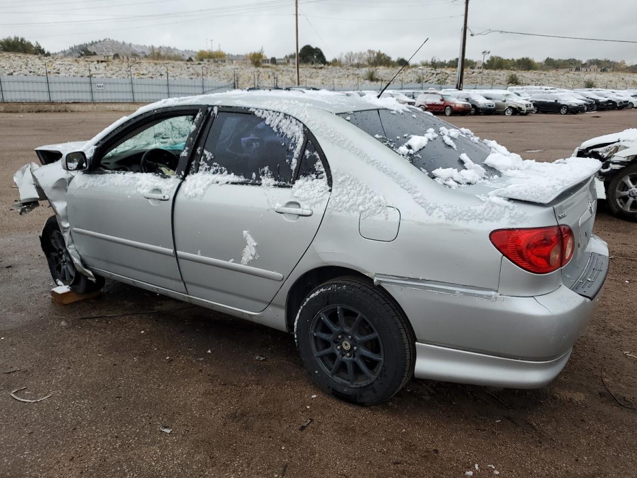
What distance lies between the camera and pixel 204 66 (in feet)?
196

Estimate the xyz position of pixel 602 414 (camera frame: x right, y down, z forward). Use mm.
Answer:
(1543, 955, 2815)

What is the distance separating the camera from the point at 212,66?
61900mm

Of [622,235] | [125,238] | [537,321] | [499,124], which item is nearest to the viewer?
[537,321]

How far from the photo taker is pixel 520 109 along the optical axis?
104 ft

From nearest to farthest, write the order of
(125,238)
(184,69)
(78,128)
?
(125,238) → (78,128) → (184,69)

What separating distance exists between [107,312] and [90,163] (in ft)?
3.96

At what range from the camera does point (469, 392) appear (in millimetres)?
3045

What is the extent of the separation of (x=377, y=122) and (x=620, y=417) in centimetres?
211

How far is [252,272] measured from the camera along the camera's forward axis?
306 cm

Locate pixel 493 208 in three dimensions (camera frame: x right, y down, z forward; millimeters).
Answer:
(819, -144, 2430)

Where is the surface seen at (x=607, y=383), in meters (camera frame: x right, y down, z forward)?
(1.74, 0.87, 3.12)

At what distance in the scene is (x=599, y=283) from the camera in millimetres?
2679

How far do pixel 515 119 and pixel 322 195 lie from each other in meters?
28.1

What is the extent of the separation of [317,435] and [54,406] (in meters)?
1.51

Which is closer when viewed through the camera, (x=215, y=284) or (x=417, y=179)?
(x=417, y=179)

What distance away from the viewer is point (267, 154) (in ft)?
10.0

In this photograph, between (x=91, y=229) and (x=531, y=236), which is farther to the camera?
(x=91, y=229)

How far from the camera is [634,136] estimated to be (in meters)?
6.88

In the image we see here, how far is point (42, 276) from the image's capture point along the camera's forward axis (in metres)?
4.92

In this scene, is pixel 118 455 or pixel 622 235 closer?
pixel 118 455

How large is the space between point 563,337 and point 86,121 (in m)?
24.4

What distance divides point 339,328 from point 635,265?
12.7 ft
